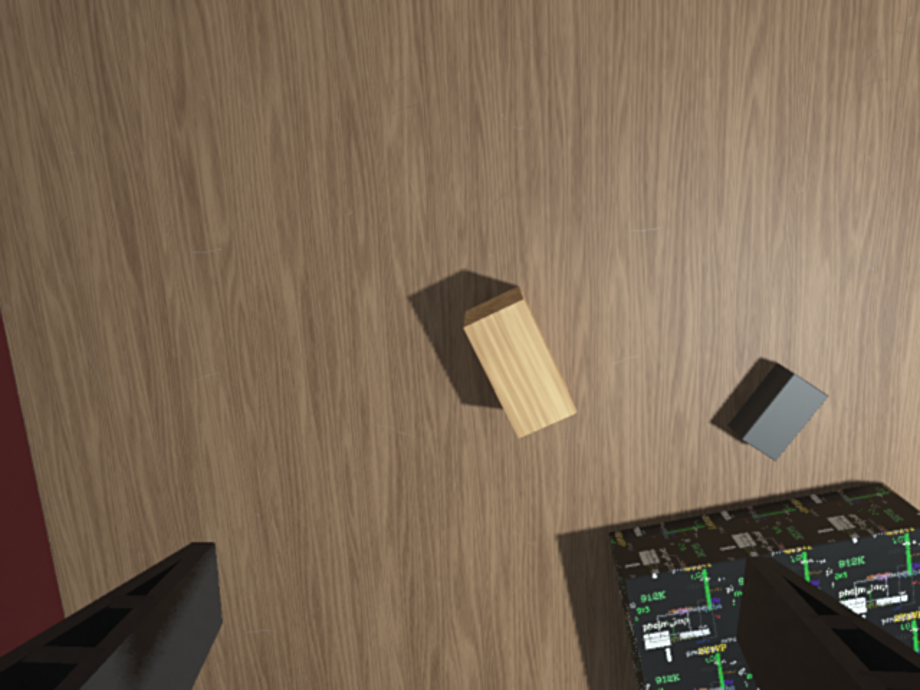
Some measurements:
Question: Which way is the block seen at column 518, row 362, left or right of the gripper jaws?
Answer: Right

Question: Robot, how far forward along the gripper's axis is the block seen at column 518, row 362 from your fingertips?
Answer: 29.0 cm

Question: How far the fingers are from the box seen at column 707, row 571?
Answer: 35.5 cm

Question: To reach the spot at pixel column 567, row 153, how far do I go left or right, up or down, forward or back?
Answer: 5.1 cm right; 7.2 cm up; 34.2 cm forward

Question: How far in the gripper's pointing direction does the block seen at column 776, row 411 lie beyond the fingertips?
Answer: 31.2 cm

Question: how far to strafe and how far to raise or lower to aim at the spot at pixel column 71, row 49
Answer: 24.8 cm left; 13.3 cm up

